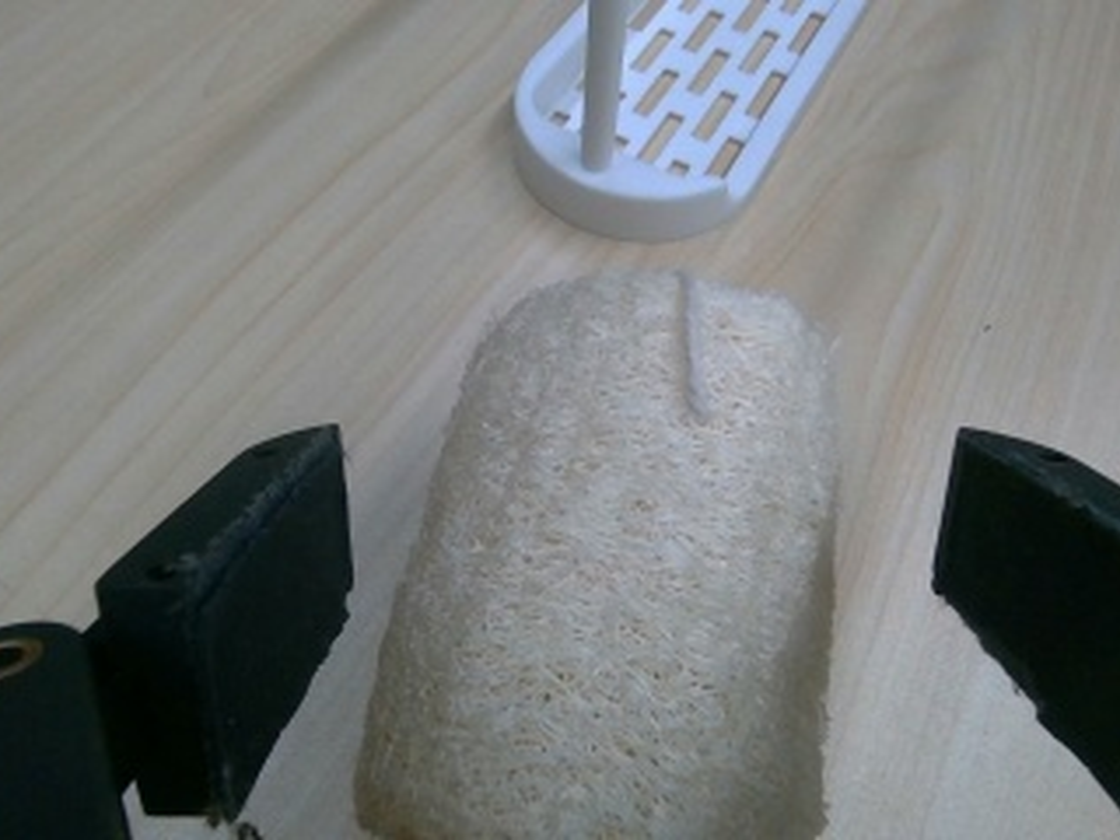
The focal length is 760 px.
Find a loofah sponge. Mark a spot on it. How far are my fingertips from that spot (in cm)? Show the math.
Where the fingertips would meet: pixel (642, 470), depth ≈ 11.4 cm
Loofah sponge: pixel (596, 708), depth ≈ 8.3 cm
Forward = object depth − fingertip depth = 8.3 − 11.4 = -3.1 cm
Right of the fingertips ≈ -0.8 cm
Down from the fingertips ≈ 2.4 cm
Total distance = √(forward² + right² + down²) = √((-3.1)² + (-0.8)² + 2.4²) = 4.0 cm
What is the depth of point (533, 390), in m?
0.106
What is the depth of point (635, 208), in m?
0.181
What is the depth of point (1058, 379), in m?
0.177
